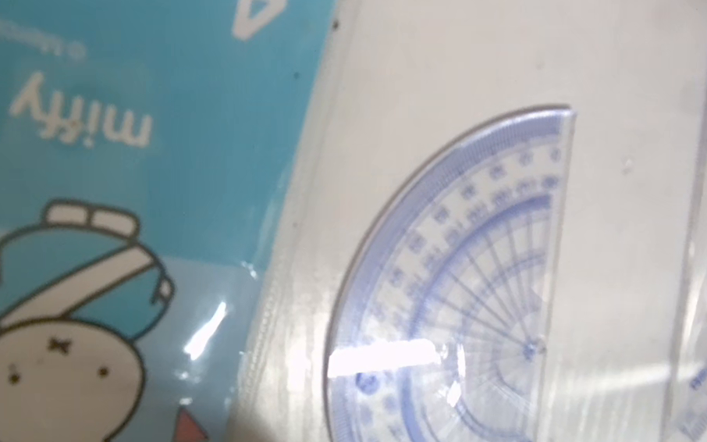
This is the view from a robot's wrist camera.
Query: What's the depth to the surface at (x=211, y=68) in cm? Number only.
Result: 7.1
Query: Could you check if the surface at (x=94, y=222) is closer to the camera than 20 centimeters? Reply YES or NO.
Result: YES
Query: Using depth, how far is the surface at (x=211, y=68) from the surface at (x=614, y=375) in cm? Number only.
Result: 11.1
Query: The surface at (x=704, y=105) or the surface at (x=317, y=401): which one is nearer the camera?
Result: surface at (x=317, y=401)
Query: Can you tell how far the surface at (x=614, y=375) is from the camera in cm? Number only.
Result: 13.1
